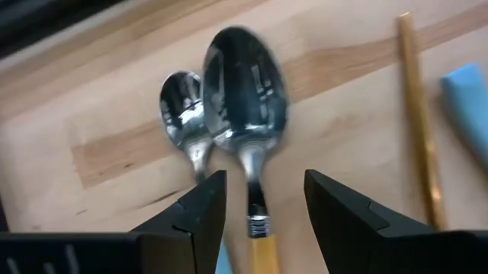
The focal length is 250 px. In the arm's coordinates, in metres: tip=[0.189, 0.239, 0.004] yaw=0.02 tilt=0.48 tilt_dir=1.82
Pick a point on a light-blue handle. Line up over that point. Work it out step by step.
Light-blue handle: pixel (466, 99)
Spot straight below the gripper: (269, 180)
Gap right in the picture ≈ 0.087 m
Gap up in the picture ≈ 0.036 m
Picture right, in the arm's axes = (cos(yaw), sin(yaw)) = (cos(0.02), sin(0.02)) = (1.000, 0.020)
Picture up, in the arm's axes = (-sin(yaw), cos(yaw)) = (-0.020, 1.000)
Move = gap right * picture right + gap up * picture up = 0.087 * (1.000, 0.020) + 0.036 * (-0.020, 1.000) = (0.086, 0.038) m
New position = tip + move = (0.189, 0.239) + (0.086, 0.038) = (0.275, 0.277) m
Length of the move = sqrt(0.086^2 + 0.038^2) = 0.094 m
Lined up before moving (within 0.02 m)? 0.094 >= 0.02, so no
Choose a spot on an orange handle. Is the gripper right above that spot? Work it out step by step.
Orange handle: pixel (263, 255)
Spot straight below the gripper: (269, 180)
Gap right in the picture ≈ -0.003 m
Gap up in the picture ≈ -0.031 m
Picture right, in the arm's axes = (cos(yaw), sin(yaw)) = (cos(0.02), sin(0.02)) = (1.000, 0.020)
Picture up, in the arm's axes = (-sin(yaw), cos(yaw)) = (-0.020, 1.000)
Move = gap right * picture right + gap up * picture up = -0.003 * (1.000, 0.020) + (-0.031) * (-0.020, 1.000) = (-0.002, -0.031) m
New position = tip + move = (0.189, 0.239) + (-0.002, -0.031) = (0.187, 0.208) m
Length of the move = sqrt((-0.002)^2 + (-0.031)^2) = 0.031 m
Lined up (within 0.02 m)? 0.031 >= 0.02, so no
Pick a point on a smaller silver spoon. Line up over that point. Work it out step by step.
Smaller silver spoon: pixel (183, 106)
Spot straight below the gripper: (269, 180)
Gap right in the picture ≈ -0.040 m
Gap up in the picture ≈ 0.036 m
Picture right, in the arm's axes = (cos(yaw), sin(yaw)) = (cos(0.02), sin(0.02)) = (1.000, 0.020)
Picture up, in the arm's axes = (-sin(yaw), cos(yaw)) = (-0.020, 1.000)
Move = gap right * picture right + gap up * picture up = -0.040 * (1.000, 0.020) + 0.036 * (-0.020, 1.000) = (-0.041, 0.035) m
New position = tip + move = (0.189, 0.239) + (-0.041, 0.035) = (0.148, 0.274) m
Length of the move = sqrt((-0.041)^2 + 0.035^2) = 0.054 m
Lined up before moving (within 0.02 m)? 0.054 >= 0.02, so no
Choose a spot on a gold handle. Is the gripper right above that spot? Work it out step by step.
Gold handle: pixel (418, 114)
Spot straight below the gripper: (269, 180)
Gap right in the picture ≈ 0.069 m
Gap up in the picture ≈ 0.031 m
Picture right, in the arm's axes = (cos(yaw), sin(yaw)) = (cos(0.02), sin(0.02)) = (1.000, 0.020)
Picture up, in the arm's axes = (-sin(yaw), cos(yaw)) = (-0.020, 1.000)
Move = gap right * picture right + gap up * picture up = 0.069 * (1.000, 0.020) + 0.031 * (-0.020, 1.000) = (0.068, 0.032) m
New position = tip + move = (0.189, 0.239) + (0.068, 0.032) = (0.257, 0.271) m
Length of the move = sqrt(0.068^2 + 0.032^2) = 0.075 m
Lined up (within 0.02 m)? 0.075 >= 0.02, so no
